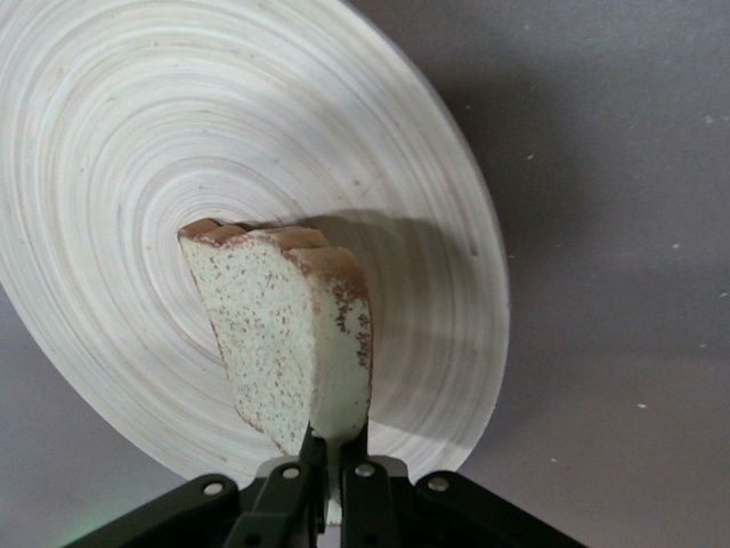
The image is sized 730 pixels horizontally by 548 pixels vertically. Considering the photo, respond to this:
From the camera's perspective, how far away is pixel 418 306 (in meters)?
0.196

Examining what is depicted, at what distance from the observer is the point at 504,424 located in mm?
239

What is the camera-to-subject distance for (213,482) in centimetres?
11.1

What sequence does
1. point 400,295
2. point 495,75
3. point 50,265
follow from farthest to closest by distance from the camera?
1. point 50,265
2. point 400,295
3. point 495,75

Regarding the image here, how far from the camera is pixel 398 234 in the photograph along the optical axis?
0.184 metres

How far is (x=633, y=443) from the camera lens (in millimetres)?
215

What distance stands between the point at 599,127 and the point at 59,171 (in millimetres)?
267

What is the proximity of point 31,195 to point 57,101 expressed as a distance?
0.066 meters

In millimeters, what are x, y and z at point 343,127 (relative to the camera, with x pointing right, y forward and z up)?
(-9, 170, 57)

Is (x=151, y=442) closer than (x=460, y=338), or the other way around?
(x=460, y=338)

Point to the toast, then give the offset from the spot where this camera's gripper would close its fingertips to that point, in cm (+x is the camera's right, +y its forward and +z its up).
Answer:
(292, 338), offset (-1.5, -1.5, 3.9)

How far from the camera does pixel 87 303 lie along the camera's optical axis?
0.917ft

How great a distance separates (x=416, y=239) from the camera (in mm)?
179

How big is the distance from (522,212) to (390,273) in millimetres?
63

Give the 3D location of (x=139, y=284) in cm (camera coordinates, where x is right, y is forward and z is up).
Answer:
(-14.0, 27.0, -0.6)

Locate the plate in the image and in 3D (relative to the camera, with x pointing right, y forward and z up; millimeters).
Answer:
(103, 137), at (-135, 223, 70)

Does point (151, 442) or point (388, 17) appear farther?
point (151, 442)

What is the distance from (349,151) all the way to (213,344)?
16.1 centimetres

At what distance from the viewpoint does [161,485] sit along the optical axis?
404mm
